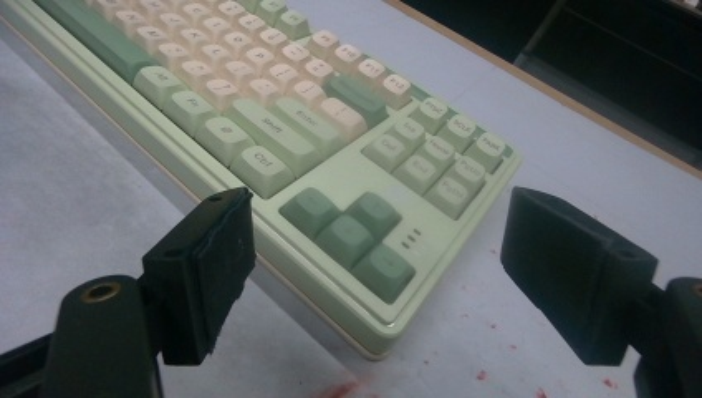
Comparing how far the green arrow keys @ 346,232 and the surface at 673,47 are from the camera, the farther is the surface at 673,47.
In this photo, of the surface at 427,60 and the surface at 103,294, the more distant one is the surface at 427,60.
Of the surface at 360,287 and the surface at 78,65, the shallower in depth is the surface at 360,287.
